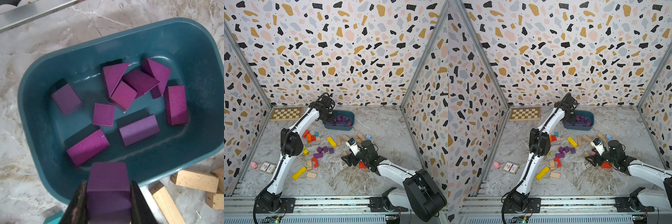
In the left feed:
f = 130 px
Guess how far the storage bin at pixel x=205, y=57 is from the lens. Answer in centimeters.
That's 17.1 cm.

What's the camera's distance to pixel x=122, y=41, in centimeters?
About 15.2 cm.

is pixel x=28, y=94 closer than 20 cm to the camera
yes

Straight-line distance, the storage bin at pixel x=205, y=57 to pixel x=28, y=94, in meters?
Just about 0.227 m.

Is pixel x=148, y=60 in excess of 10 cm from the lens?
yes

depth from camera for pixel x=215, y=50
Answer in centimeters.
Approximately 15.8 cm.

